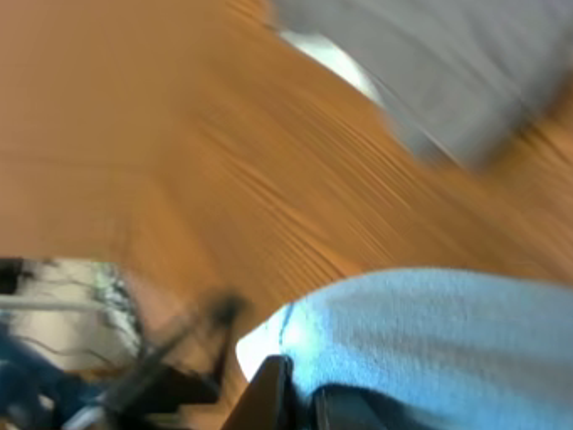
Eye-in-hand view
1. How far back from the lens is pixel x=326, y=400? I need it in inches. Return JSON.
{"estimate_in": 3.0}
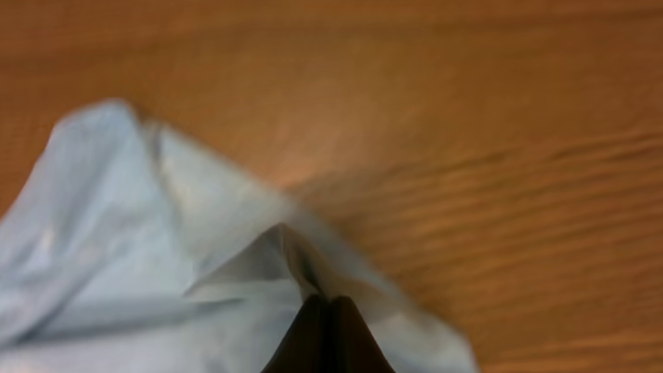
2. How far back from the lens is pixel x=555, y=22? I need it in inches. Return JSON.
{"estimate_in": 9.1}
